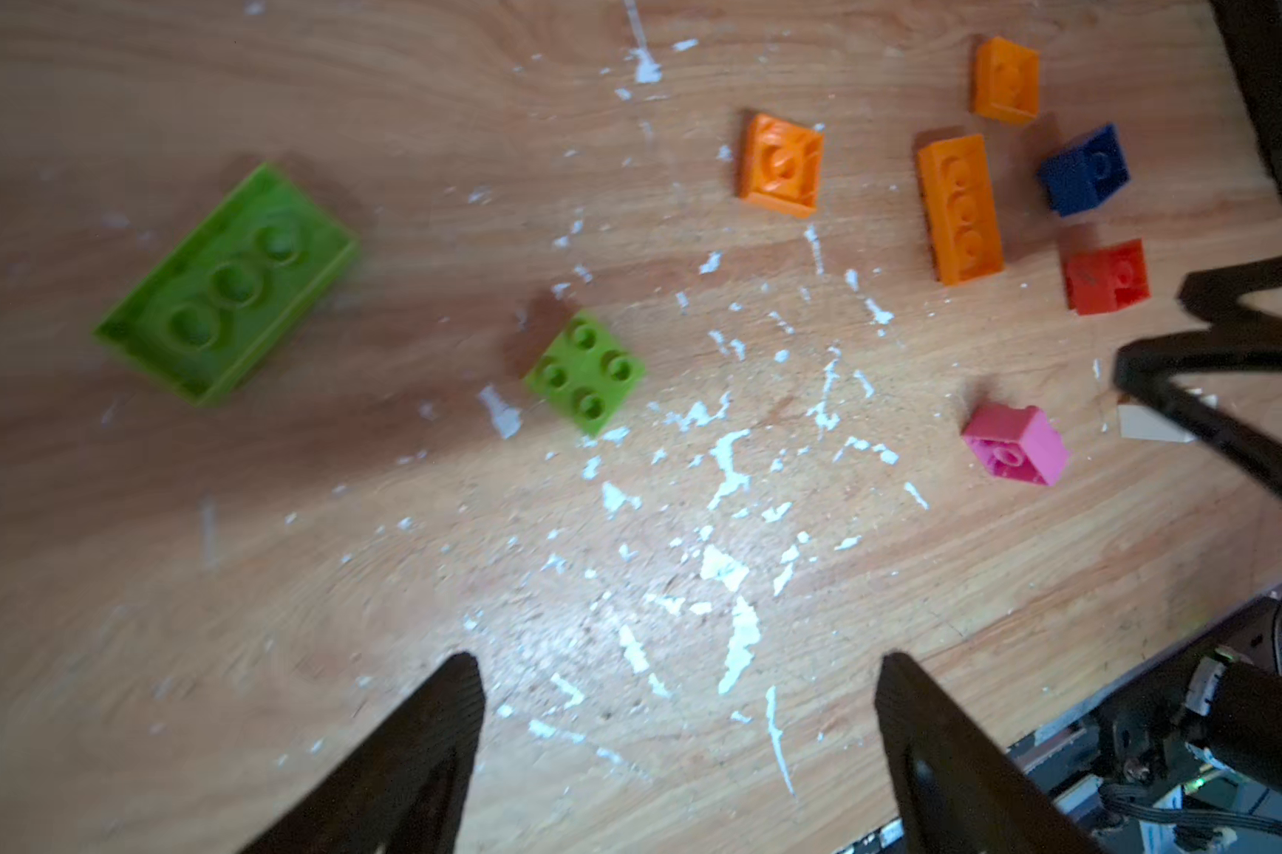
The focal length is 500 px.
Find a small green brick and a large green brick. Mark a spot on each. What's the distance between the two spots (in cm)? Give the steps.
Small green brick: at (586, 371), depth ≈ 17.6 cm
Large green brick: at (229, 282), depth ≈ 15.0 cm
Offset across the image ≈ 10.6 cm
Depth offset = 17.6 − 15.0 = 2.6 cm
Total distance = √(offset across the image² + depth offset²) = √(10.6² + 2.6²) = 10.9 cm
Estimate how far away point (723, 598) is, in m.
0.22
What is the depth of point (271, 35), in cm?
16.0
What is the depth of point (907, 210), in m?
0.25
